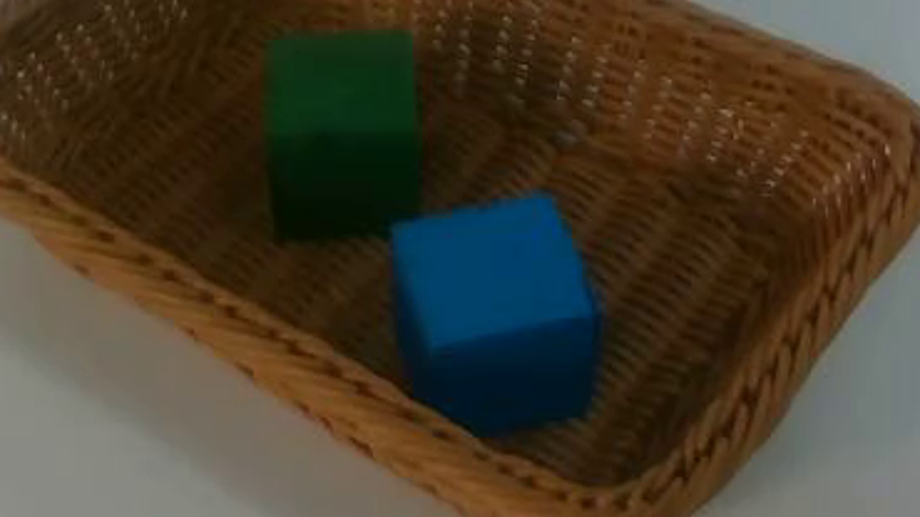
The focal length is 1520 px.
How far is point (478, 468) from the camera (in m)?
0.396
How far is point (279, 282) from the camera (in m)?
0.509
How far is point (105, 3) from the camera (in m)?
0.553
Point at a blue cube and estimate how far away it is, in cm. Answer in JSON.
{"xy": [496, 309], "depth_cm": 42.9}
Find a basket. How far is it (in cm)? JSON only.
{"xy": [737, 177], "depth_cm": 50.8}
